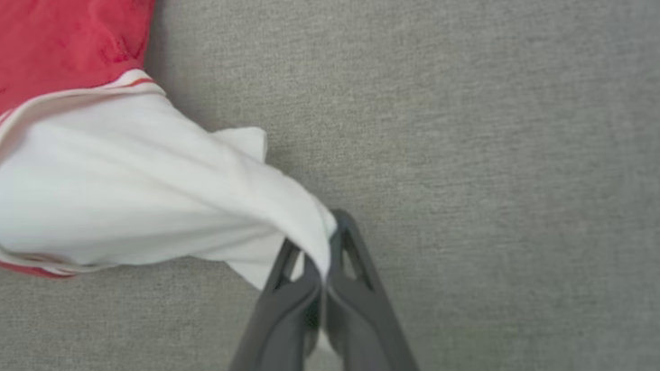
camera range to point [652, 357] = 146 mm
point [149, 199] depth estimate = 139 mm
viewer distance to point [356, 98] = 185 mm
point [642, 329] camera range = 148 mm
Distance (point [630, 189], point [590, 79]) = 44 mm
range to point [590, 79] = 171 mm
